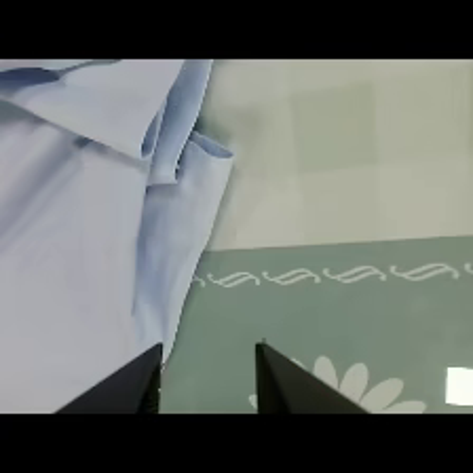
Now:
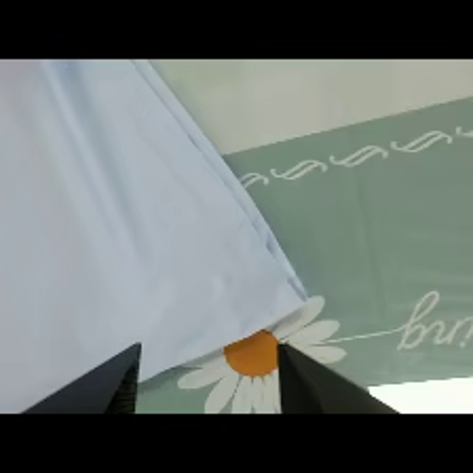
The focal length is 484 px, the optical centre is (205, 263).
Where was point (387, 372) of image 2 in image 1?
out of view
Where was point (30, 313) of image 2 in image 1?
[116, 355]
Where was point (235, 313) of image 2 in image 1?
hidden
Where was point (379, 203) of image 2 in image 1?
out of view
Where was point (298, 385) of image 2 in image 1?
on the gripper
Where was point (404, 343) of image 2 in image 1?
out of view
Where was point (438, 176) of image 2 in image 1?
out of view
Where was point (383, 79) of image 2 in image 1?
out of view
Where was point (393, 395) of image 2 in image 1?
out of view
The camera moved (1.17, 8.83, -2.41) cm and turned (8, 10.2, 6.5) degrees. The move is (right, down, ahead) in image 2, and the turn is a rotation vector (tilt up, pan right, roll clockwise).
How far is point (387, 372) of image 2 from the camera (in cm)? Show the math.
Match in image 1: out of view, so can't triangulate
Estimated depth: about 32.5 cm
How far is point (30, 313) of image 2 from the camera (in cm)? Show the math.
Match in image 1: (116, 355)
Lens distortion: small
With the camera's turn undone = (116, 355) rotated by (-8, -10.2, -6.5) degrees = (34, 450)
Shift in y = 450 - 313 = 137 px
Pixels from centre = 450 - 263 = 187 px
Depth = (focal length * move down - pixels from centre * move ahead) / shift = (484 * 8.83 - 187 * (-2.41)) / 137 = (4273.72 - (-450.67)) / 137 = 4724.39 / 137 = 34.5 cm
